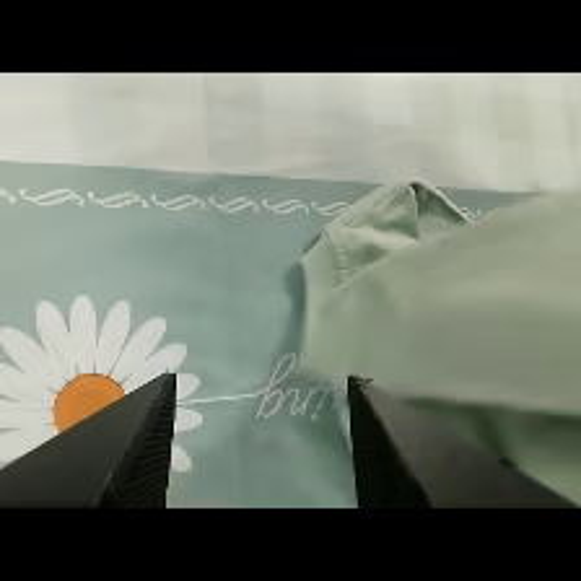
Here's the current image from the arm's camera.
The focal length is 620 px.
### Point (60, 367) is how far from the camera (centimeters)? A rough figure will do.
Around 32 cm

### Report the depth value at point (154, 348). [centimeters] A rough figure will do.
Around 34 cm

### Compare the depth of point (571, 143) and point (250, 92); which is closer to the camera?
Point (250, 92)

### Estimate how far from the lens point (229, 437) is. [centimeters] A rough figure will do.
Around 36 cm

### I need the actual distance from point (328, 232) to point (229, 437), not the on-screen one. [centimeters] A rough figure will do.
Around 14 cm

